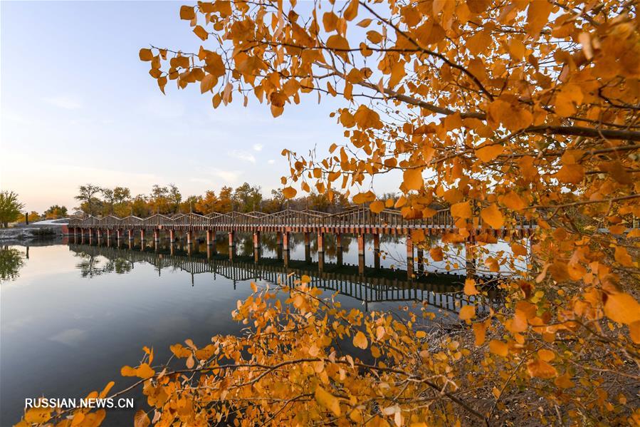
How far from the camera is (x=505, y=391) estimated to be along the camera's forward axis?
3.32m

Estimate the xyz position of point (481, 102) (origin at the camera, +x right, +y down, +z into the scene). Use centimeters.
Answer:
(119, -82, 203)

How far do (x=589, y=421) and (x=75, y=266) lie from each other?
27.2 meters

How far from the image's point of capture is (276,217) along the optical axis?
22.4 m

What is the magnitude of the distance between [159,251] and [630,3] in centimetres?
3229

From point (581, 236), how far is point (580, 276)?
365mm

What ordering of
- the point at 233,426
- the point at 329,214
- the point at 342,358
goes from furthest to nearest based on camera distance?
the point at 329,214 → the point at 233,426 → the point at 342,358

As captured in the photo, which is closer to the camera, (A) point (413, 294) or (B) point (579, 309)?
(B) point (579, 309)

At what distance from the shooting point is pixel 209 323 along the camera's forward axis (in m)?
9.55

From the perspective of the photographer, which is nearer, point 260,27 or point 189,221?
point 260,27

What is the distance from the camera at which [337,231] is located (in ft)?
62.4

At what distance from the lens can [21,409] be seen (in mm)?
5613

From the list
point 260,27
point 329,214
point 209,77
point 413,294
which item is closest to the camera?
point 209,77

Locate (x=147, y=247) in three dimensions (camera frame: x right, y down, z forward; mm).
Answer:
(-20174, 3902, 32281)

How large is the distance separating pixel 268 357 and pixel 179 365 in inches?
199

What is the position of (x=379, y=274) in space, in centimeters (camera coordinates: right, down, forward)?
(347, 359, 1625)

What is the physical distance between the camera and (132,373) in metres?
1.09

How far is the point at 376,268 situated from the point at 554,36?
17.8m

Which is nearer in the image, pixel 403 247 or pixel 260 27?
pixel 260 27

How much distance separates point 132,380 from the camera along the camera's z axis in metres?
6.40

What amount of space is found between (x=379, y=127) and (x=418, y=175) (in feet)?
0.73

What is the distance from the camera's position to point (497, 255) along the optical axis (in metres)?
3.13

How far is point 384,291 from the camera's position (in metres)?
12.6
